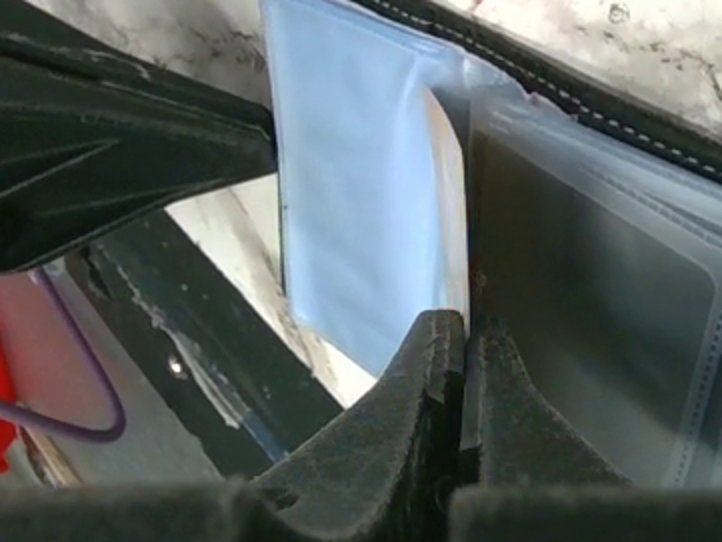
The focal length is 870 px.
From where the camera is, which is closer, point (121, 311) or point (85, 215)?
point (85, 215)

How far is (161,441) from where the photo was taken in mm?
466

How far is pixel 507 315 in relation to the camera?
0.166 m

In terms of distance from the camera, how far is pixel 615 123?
0.133 meters

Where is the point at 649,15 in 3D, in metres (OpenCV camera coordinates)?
(0.044, -0.039, 0.126)

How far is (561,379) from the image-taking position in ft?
0.526

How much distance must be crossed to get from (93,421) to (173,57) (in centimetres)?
36.8

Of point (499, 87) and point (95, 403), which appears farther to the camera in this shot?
point (95, 403)

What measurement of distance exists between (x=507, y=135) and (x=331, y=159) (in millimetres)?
61

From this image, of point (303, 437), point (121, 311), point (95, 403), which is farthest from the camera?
point (95, 403)

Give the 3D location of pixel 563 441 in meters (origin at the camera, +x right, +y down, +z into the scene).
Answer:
(0.021, 0.017, 0.088)

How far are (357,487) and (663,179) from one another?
72 millimetres

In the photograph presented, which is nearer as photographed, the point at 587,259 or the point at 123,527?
the point at 123,527

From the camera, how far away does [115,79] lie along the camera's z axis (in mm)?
208

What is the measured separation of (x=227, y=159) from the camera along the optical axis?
218mm

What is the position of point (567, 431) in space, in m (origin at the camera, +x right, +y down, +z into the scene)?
(0.022, 0.017, 0.090)

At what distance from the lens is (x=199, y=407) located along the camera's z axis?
390 mm

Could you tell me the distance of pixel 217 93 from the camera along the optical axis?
21.7cm

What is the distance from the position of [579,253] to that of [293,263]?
0.341 feet

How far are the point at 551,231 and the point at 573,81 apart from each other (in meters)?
0.026

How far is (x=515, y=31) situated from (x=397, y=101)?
0.032 m

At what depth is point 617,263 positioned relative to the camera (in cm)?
13.7

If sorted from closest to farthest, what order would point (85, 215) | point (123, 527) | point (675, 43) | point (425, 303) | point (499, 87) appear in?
point (123, 527)
point (675, 43)
point (499, 87)
point (425, 303)
point (85, 215)
